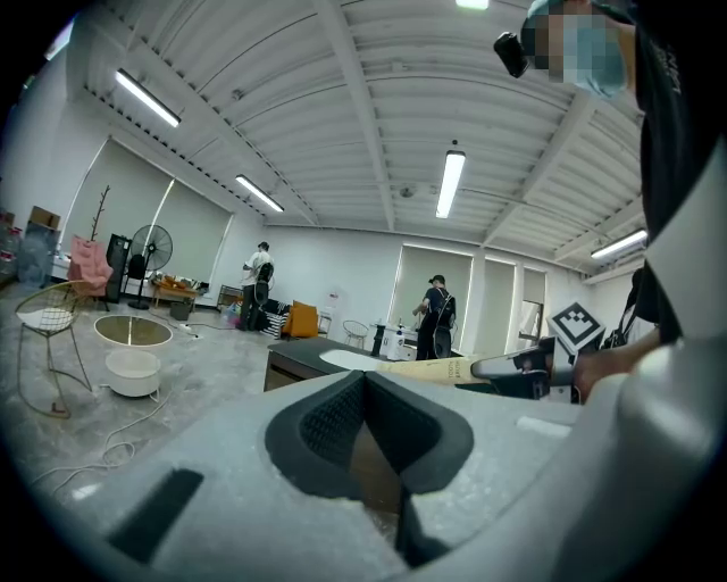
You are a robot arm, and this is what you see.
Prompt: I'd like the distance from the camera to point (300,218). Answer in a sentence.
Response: The depth is 4.39 m.

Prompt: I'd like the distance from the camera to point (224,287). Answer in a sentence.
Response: The depth is 3.89 m.

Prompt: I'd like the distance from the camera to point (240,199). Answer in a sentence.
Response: The depth is 3.77 m.

